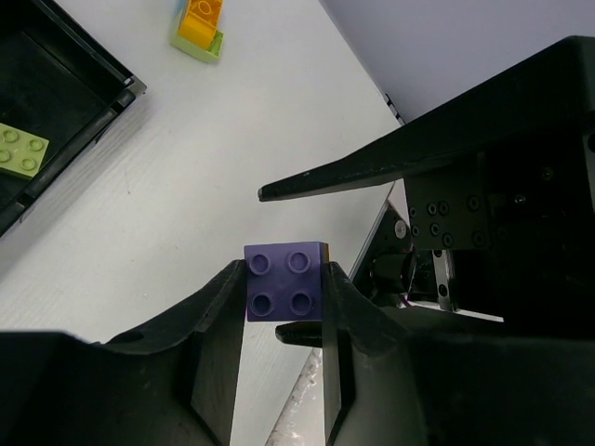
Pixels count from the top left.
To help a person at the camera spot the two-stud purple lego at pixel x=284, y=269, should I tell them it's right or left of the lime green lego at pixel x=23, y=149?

right

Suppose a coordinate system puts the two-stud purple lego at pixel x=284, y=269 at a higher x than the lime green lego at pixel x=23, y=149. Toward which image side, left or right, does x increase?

right

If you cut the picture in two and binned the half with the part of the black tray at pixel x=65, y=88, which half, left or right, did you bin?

left

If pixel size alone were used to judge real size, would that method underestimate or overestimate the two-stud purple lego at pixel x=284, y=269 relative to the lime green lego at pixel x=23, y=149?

overestimate

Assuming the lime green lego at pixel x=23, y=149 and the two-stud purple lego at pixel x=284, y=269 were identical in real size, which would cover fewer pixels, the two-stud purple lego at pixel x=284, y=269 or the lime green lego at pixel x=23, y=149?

the lime green lego

